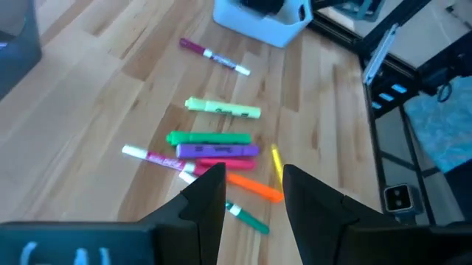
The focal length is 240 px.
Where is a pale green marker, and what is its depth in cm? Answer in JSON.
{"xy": [195, 104], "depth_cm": 35.5}
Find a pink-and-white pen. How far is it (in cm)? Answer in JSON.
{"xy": [190, 45], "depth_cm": 41.5}
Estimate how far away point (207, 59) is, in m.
0.425
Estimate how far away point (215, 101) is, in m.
0.386
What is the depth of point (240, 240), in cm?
29.8
